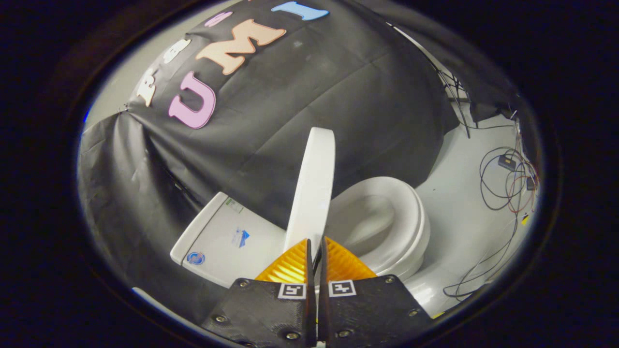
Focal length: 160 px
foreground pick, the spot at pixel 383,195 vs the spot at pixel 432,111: The spot at pixel 383,195
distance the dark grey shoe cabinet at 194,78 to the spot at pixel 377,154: Not found
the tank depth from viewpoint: 38 centimeters
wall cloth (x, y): 339,97
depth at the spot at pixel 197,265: 25 centimeters
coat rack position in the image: Coat rack not visible
